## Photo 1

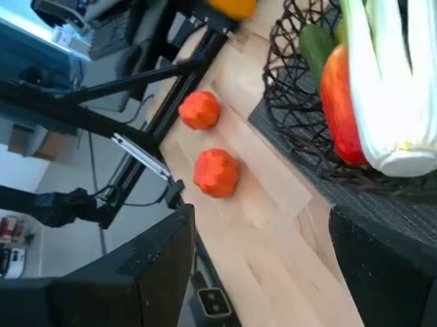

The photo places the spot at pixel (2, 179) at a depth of 210.8 in.
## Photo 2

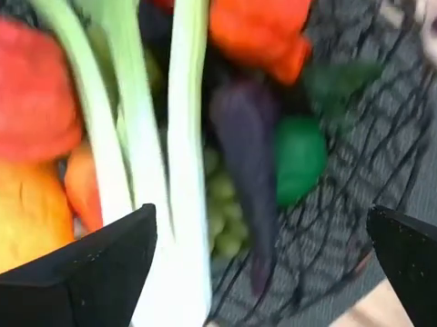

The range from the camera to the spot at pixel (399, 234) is 3.4 in.
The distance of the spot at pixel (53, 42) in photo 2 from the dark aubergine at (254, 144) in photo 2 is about 4.8 in.
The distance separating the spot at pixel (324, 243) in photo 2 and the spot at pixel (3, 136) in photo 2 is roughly 10.5 in.
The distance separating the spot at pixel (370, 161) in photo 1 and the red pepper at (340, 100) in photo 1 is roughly 3.0 in.
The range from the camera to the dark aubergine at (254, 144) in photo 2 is 7.3 in.
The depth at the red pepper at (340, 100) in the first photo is 9.8 in.
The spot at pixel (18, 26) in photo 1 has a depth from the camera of 176.1 in.
